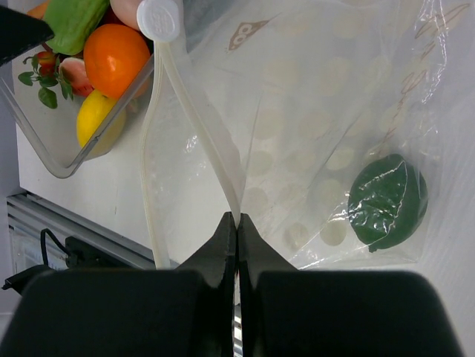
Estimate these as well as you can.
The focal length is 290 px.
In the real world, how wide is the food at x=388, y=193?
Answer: 3.3 inches.
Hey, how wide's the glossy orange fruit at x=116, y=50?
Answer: 2.6 inches.
